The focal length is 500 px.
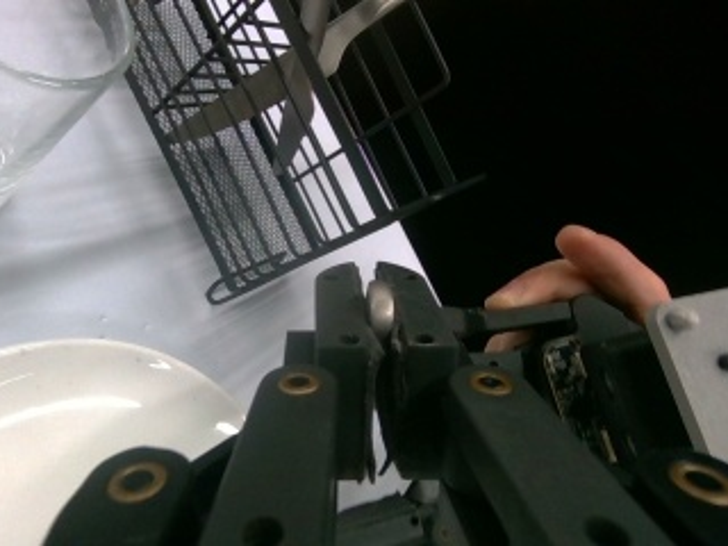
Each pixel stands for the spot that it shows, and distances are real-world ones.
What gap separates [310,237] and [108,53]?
0.616 feet

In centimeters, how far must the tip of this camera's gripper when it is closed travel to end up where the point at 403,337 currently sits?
3.2

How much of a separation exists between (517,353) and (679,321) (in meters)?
0.055

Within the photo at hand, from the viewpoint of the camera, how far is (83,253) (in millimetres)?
222

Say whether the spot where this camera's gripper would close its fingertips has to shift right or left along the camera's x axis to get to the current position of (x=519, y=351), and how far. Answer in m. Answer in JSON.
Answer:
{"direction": "right", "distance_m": 0.058}

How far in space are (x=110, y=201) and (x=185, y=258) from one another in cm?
4.9

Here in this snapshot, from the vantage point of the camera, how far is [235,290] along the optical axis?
0.252 metres

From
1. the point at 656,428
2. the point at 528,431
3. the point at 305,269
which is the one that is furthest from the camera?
the point at 305,269

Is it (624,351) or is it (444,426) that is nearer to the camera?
(444,426)

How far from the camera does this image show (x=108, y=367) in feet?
0.639

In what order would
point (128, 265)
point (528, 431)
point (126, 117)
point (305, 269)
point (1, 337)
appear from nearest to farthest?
point (528, 431) < point (1, 337) < point (128, 265) < point (126, 117) < point (305, 269)

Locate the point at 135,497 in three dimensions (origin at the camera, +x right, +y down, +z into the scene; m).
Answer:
(-0.025, 0.025, 0.052)

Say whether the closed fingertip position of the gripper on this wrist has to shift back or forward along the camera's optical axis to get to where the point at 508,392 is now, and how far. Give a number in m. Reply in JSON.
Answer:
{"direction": "back", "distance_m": 0.041}

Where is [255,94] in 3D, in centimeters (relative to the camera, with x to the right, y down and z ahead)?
(-5.2, -8.6, 23.2)

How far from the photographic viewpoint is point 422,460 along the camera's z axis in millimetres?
83

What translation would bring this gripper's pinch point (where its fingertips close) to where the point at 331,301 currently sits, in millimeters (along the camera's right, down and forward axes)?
(-6, -2, -18)

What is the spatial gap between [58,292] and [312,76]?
0.145 metres

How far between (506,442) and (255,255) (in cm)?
26.4

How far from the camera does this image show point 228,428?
0.232m

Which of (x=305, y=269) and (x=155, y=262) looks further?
(x=305, y=269)

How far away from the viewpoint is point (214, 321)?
0.271 m

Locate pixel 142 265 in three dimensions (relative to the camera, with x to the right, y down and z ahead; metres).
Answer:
(-0.115, -0.004, 0.245)

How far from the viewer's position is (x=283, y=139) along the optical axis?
0.263 metres

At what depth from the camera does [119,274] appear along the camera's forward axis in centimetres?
23.4

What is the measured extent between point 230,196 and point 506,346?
0.660 ft

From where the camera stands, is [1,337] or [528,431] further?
[1,337]

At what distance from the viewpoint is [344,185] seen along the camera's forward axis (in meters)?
0.423
